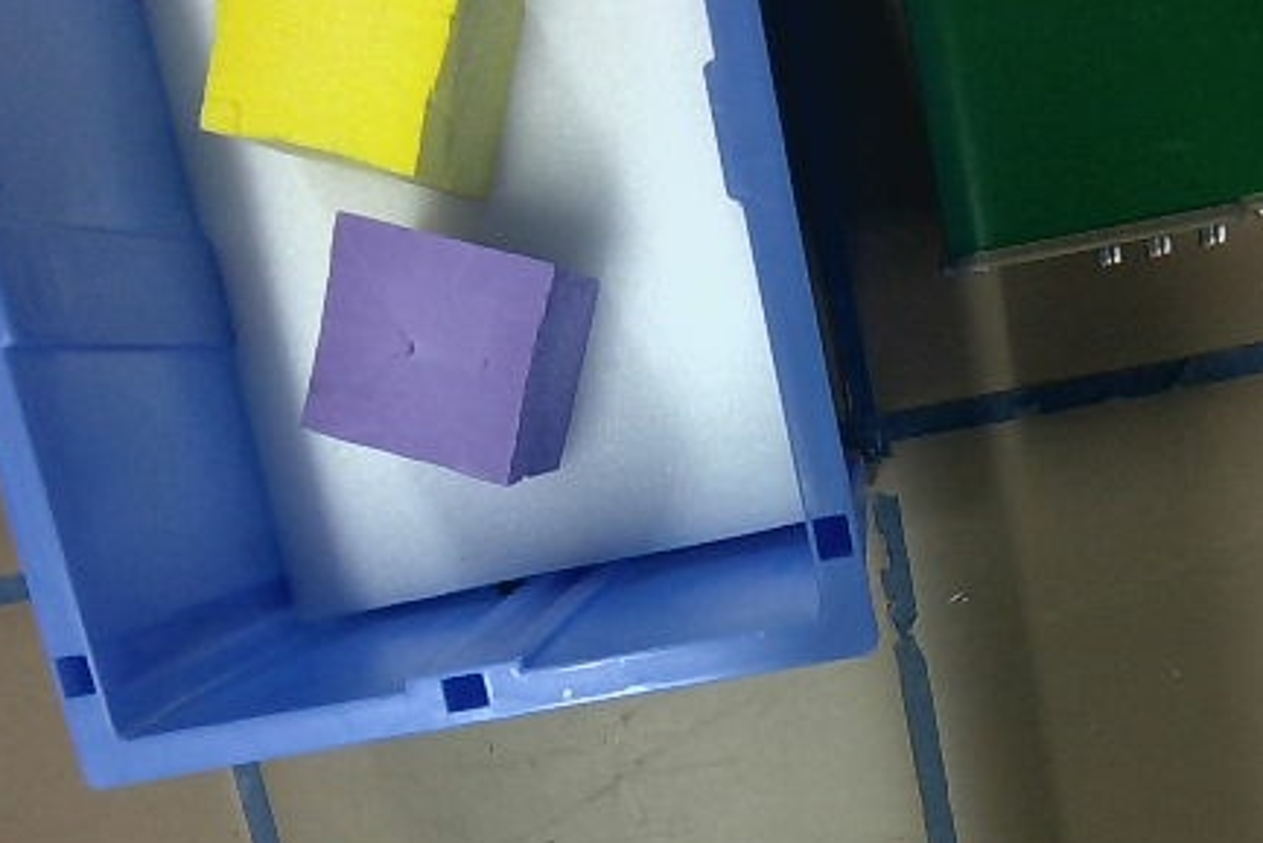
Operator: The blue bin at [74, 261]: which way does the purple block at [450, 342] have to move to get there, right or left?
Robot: left
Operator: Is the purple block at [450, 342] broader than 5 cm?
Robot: yes
